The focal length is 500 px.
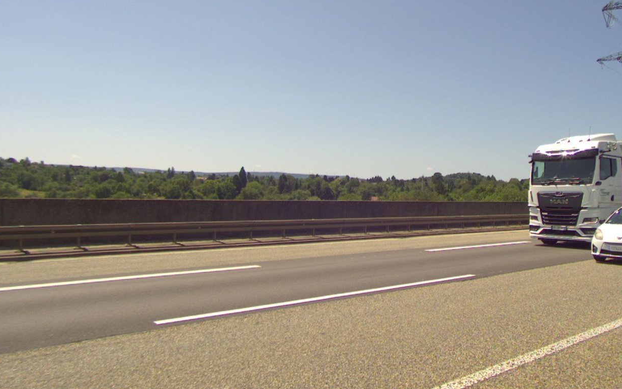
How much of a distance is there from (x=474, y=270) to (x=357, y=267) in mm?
2524

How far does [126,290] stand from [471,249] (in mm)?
10295

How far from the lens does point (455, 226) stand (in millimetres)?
24782

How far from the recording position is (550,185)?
16.6 metres

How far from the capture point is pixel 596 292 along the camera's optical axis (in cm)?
796

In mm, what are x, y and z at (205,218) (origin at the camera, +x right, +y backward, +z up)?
(-3517, -17142, -763)

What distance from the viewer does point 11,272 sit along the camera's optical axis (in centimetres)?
1055

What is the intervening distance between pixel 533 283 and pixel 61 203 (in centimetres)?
1248

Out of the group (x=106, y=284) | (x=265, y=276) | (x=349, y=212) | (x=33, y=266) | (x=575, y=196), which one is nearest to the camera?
(x=106, y=284)

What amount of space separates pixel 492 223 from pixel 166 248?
19.0m

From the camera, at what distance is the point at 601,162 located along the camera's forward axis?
15488mm

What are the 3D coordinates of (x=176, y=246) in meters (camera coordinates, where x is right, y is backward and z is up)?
(-3.93, -15.02, -1.48)

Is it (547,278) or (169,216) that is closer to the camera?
(547,278)

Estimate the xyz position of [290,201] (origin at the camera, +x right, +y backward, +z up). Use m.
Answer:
(-0.73, -19.20, -0.28)

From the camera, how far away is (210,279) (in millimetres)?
9464

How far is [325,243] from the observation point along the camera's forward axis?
17.4 meters

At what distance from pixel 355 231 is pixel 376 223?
116 cm

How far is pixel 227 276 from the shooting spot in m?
9.87

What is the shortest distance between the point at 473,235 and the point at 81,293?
55.1 feet

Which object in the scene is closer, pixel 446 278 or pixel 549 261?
pixel 446 278

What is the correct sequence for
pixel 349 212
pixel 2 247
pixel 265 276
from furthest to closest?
pixel 349 212, pixel 2 247, pixel 265 276

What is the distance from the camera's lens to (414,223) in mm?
21685

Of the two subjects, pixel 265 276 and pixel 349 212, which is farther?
pixel 349 212
